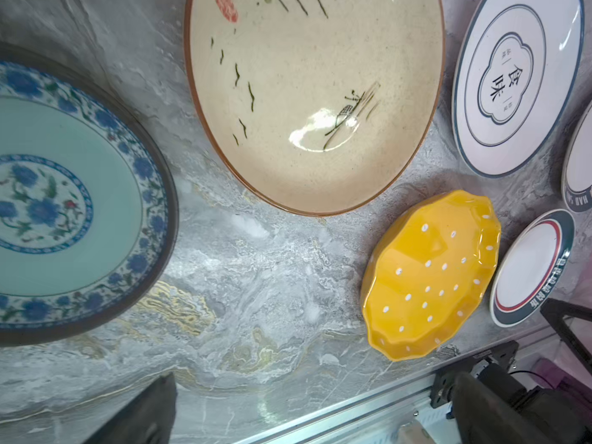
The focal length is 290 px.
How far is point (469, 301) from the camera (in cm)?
37.2
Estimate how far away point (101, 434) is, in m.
0.069
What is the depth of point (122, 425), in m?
0.072
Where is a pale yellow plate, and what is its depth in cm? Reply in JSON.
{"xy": [435, 257], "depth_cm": 32.3}
